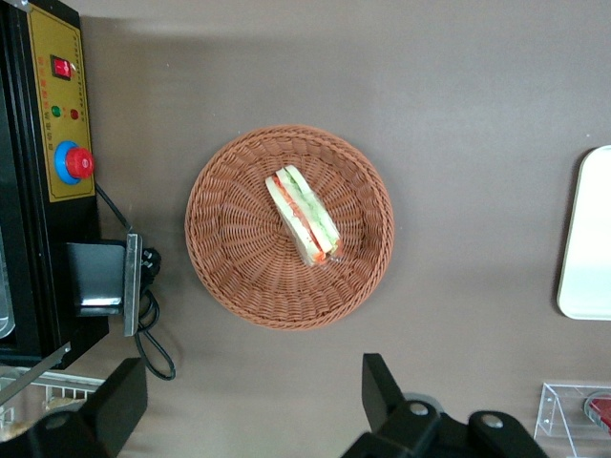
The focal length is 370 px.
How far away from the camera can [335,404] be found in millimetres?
629

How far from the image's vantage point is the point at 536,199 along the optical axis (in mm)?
554

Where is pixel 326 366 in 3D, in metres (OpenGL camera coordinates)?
(0.031, -0.222, -0.617)

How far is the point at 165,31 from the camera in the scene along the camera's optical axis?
0.53 metres

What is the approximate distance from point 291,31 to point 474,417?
549 millimetres

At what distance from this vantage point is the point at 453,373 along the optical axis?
61.1 centimetres

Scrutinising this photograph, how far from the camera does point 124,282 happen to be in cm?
52.8

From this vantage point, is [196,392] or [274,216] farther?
[196,392]

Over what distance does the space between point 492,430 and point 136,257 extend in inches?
20.32

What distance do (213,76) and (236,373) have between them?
476 millimetres

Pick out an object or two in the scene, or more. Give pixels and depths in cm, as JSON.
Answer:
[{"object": "tray", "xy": [587, 239], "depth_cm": 56.0}, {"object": "basket", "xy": [240, 239], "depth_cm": 56.9}, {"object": "sandwich", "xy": [304, 215], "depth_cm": 49.9}]

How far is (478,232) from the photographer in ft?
1.86

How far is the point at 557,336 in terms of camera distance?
592 millimetres

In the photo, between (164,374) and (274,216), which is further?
(164,374)

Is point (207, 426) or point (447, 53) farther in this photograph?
point (207, 426)

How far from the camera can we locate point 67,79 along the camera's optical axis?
49.6 centimetres

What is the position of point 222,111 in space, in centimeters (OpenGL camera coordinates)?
(-12.7, 18.3, -55.0)

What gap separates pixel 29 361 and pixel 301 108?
0.49 m
